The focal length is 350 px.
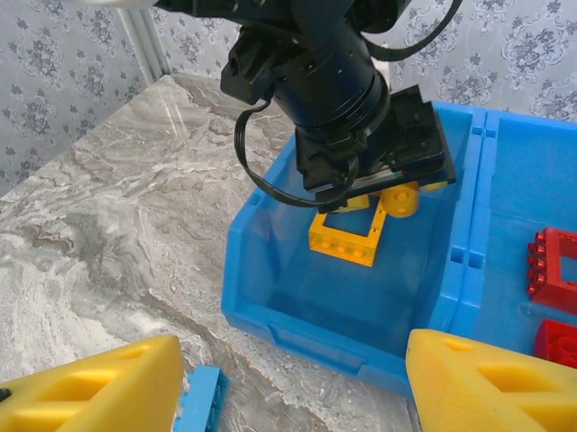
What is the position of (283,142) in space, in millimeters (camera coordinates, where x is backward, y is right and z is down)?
(-483, -9, -101)

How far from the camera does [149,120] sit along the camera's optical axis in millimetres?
546

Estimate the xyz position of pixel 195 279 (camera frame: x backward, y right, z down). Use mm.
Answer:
(-350, -94, 63)

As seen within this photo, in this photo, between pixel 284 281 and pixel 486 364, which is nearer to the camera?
pixel 486 364

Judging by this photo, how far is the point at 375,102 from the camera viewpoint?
0.647 feet

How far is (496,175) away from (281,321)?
251mm

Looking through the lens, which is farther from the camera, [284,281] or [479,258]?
[284,281]

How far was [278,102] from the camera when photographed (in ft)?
0.63

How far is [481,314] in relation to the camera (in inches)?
11.85

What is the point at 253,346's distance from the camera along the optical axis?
0.30m

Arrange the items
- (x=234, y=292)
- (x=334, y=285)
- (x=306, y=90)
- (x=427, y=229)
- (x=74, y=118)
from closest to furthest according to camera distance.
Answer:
(x=306, y=90), (x=234, y=292), (x=334, y=285), (x=427, y=229), (x=74, y=118)

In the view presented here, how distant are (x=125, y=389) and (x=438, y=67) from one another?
0.51 m

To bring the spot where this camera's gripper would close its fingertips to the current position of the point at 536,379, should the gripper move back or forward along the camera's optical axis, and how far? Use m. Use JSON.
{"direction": "back", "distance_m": 0.027}

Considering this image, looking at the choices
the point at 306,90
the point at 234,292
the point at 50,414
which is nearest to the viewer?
the point at 50,414

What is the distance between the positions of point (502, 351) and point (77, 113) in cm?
66.7

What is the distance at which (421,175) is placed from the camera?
232mm

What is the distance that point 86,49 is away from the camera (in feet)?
1.82

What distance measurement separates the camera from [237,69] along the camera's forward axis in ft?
0.56

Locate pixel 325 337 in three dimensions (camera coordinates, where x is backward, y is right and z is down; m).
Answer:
(-0.245, 0.025, 0.085)

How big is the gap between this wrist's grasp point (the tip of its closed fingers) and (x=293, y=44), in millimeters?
128

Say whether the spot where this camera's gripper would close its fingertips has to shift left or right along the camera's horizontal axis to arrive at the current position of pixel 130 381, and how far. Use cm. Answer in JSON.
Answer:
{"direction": "left", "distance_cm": 3.2}

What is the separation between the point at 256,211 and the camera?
0.837 feet

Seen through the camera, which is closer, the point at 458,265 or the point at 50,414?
the point at 50,414

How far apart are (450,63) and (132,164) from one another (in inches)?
17.38

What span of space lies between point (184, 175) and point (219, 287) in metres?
0.18

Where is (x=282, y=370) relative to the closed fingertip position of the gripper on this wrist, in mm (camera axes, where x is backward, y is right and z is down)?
(-193, -7, 91)

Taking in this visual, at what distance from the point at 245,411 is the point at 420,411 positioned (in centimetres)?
21.9
